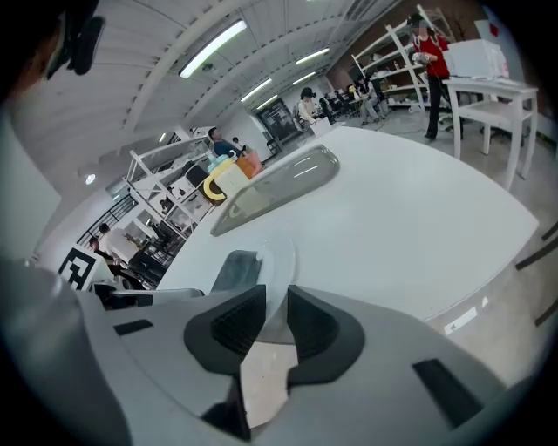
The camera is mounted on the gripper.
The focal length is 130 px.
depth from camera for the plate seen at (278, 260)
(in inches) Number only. 5.6
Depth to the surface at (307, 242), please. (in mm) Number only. 148
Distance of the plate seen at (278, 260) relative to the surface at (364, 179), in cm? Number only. 16.1
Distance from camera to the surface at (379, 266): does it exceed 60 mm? Yes.
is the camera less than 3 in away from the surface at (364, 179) No.
